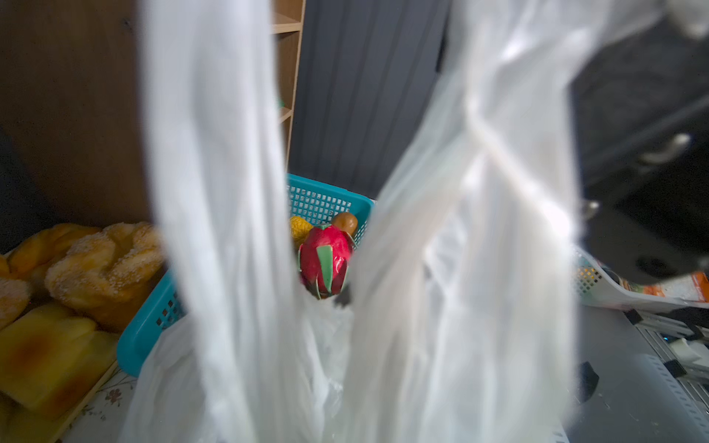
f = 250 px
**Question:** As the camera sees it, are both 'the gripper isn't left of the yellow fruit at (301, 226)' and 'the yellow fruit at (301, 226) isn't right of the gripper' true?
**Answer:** Yes.

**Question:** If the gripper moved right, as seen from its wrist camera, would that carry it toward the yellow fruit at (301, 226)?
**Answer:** No.

